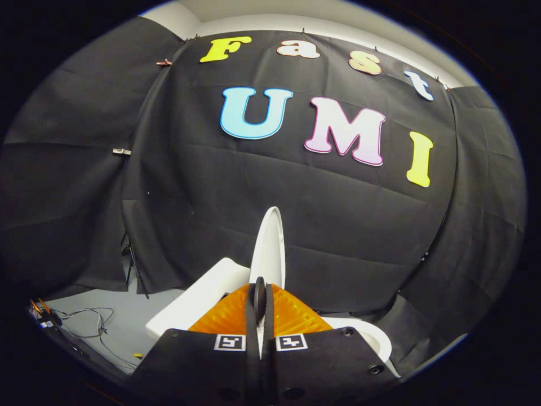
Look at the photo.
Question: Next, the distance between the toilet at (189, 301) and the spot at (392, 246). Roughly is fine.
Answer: 83 centimetres

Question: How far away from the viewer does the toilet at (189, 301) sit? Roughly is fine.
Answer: 26 centimetres

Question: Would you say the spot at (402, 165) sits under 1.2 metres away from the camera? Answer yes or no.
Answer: yes

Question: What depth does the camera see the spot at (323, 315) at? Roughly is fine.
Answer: 81 centimetres

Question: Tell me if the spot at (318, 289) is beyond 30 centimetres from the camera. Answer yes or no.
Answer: yes

